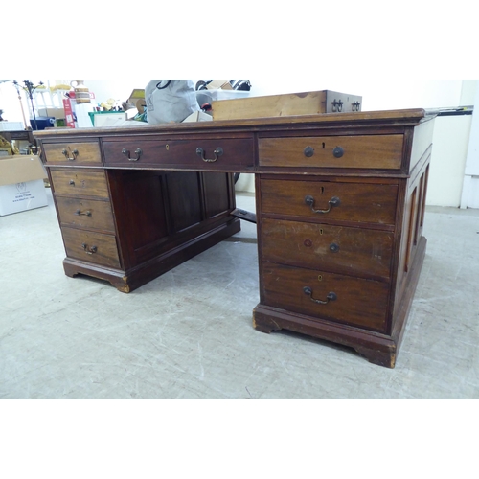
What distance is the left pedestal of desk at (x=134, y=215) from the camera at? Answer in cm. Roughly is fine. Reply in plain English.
Maybe 260 centimeters.
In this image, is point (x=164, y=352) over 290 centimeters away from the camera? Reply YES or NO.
NO
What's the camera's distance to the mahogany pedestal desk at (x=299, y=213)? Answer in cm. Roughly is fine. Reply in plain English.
The depth is 193 centimeters.
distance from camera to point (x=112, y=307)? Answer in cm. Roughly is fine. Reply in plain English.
I'd estimate 246 centimeters.
